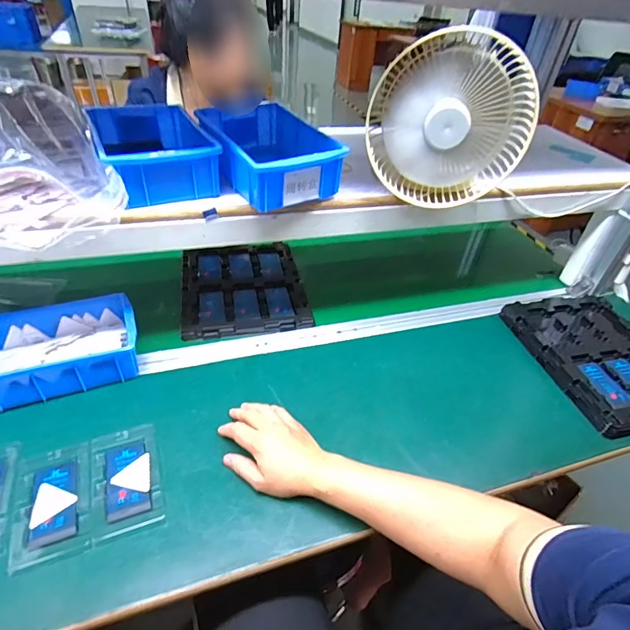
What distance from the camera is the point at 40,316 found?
23.97 inches

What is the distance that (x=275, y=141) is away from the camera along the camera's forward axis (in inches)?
25.62

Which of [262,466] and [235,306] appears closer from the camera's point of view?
[262,466]

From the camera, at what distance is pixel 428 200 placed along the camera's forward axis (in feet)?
1.88

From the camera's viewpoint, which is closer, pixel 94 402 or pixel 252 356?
pixel 94 402

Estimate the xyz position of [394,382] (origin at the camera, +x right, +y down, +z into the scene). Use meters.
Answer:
(0.121, 0.104, 0.618)

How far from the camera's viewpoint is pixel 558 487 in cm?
92.9

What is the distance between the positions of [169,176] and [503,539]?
52.3 centimetres

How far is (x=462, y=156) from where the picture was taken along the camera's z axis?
0.56 metres

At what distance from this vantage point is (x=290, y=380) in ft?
1.99

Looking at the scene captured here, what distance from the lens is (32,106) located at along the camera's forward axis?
0.48m

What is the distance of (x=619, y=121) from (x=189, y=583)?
2750 millimetres

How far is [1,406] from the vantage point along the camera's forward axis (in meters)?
0.52

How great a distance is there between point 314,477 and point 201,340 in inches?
12.25

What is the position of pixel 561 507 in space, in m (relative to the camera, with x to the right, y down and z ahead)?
(0.575, 0.450, 0.925)

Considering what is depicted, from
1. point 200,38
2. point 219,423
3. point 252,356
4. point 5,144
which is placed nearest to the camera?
point 5,144

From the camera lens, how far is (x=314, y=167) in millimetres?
510

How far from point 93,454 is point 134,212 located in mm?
289

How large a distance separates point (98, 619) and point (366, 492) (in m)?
0.28

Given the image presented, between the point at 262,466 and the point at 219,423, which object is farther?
the point at 219,423

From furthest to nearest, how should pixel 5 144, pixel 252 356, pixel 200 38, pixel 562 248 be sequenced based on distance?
pixel 200 38, pixel 562 248, pixel 252 356, pixel 5 144

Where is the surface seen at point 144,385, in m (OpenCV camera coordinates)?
(-0.239, 0.099, 0.577)

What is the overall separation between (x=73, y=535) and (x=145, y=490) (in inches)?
3.03
